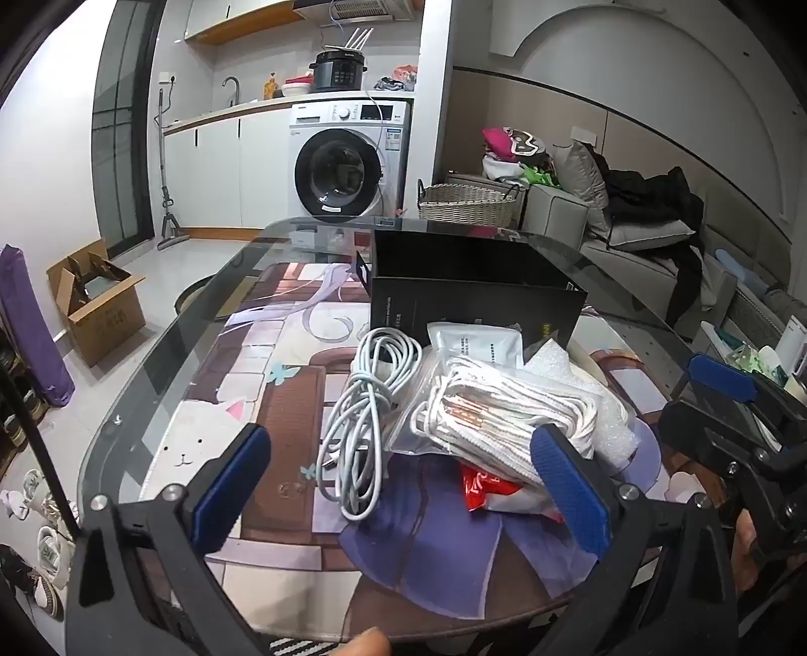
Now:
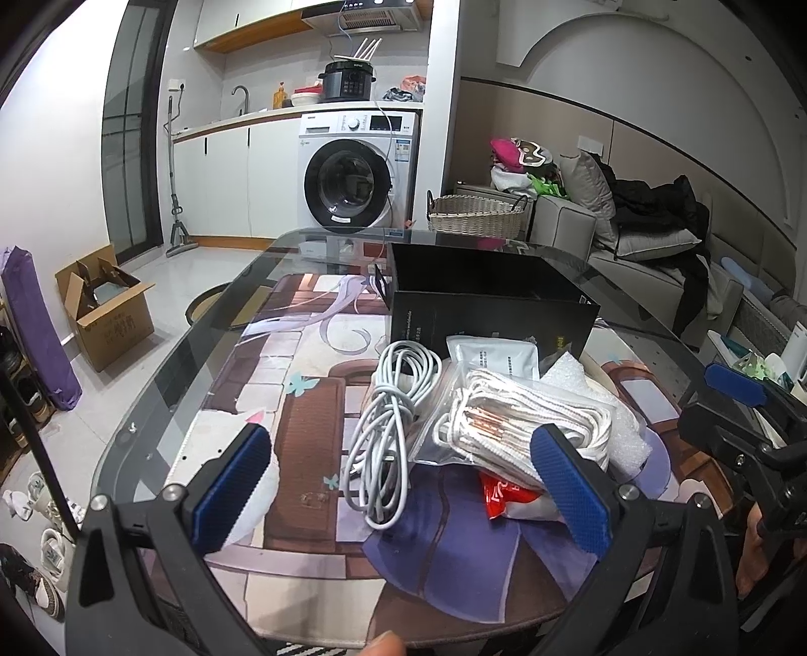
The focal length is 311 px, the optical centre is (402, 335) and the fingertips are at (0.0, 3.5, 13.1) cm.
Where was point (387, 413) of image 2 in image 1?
[363, 401]
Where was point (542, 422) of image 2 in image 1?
[523, 412]
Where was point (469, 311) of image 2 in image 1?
[451, 298]
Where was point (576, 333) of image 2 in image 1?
[563, 321]
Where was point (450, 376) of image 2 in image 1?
[430, 363]
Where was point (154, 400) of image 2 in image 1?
[139, 393]
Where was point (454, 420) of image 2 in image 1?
[431, 408]
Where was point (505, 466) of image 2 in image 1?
[484, 456]
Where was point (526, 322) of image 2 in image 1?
[511, 309]
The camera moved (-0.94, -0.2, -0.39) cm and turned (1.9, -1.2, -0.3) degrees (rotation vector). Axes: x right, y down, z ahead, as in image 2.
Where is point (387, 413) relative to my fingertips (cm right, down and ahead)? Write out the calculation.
Same point in image 1: (363, 401)
Lens distortion: small
Without the rotation = (363, 401) rotated by (-1.9, 1.2, 0.3) degrees = (369, 411)
Parallax in x = 369 − 387 = -18 px
Pixels from centre = 369 − 402 = -33 px
Depth = (focal length × move right − pixels from centre × move ahead) ÷ parallax = (311 × (-0.94) − (-33) × (-0.39)) ÷ (-18) = (-292.34 − 12.87) ÷ (-18) = -305.21 ÷ (-18) = 17.0 cm
Right of the camera = (x − centre x) × depth ÷ focal length = (387 − 402) × 17.0 ÷ 311 = -0.8 cm
Down from the camera = (y − centre y) × depth ÷ focal length = (413 − 335) × 17.0 ÷ 311 = 4.3 cm
Offset = (right, down, depth) − fingertips = (-0.8, 4.3, 17.0) − (0.0, 3.5, 13.1) = (-0.8, 0.8, 3.9) cm
Between the fingers? no
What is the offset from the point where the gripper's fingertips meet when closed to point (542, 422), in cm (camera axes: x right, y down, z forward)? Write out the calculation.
Same point in image 1: (523, 412)
Lens distortion: too large to triangulate
Depth ≈ 15.5 cm
Right of the camera ≈ 7.8 cm
Down from the camera ≈ 4.8 cm
Offset = (right, down, depth) − fingertips = (7.8, 4.8, 15.5) − (0.0, 3.5, 13.1) = (7.8, 1.3, 2.4) cm
Between the fingers? no
